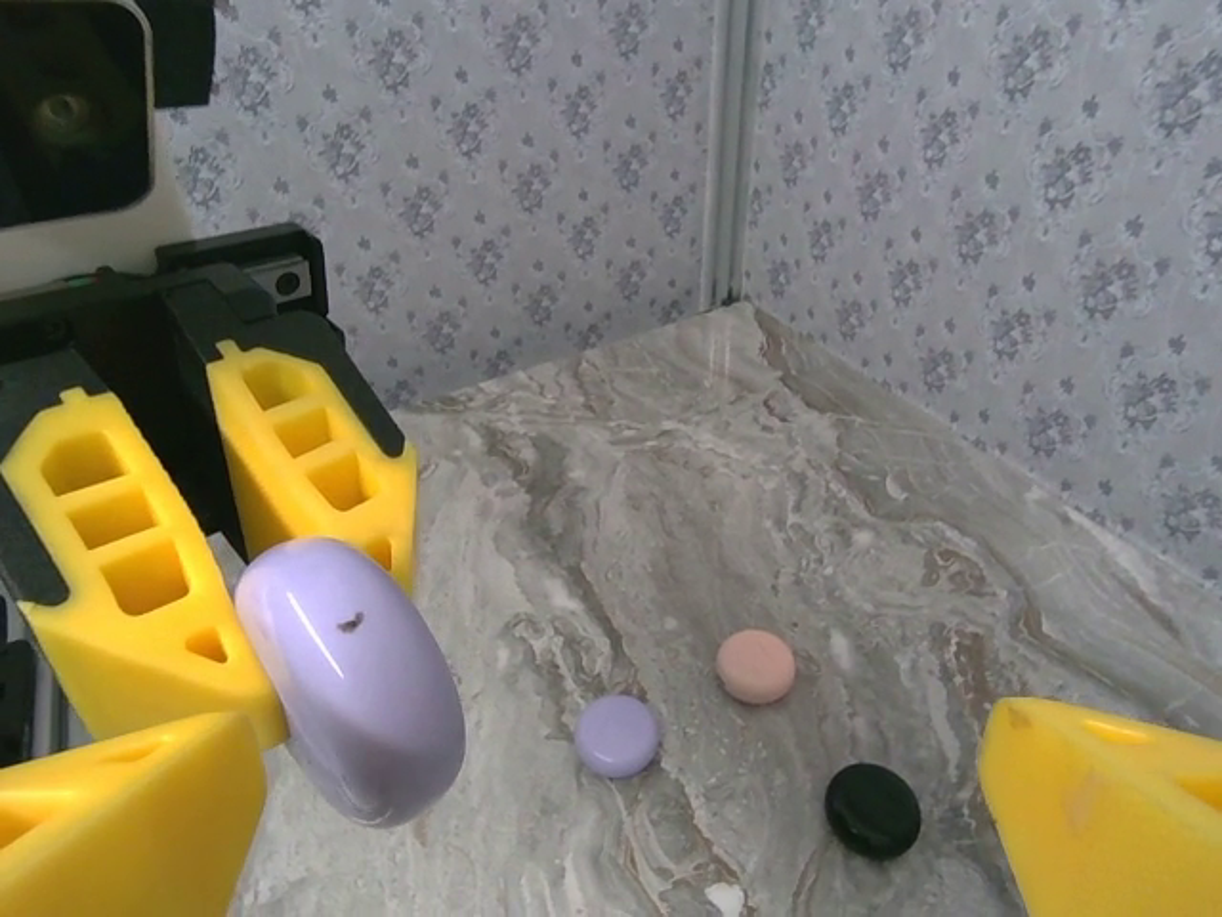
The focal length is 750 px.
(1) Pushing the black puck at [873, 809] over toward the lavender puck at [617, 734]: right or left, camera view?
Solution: left
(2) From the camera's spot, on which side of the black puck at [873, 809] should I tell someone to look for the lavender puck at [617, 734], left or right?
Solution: left
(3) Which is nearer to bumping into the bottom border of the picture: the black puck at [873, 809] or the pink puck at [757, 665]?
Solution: the black puck
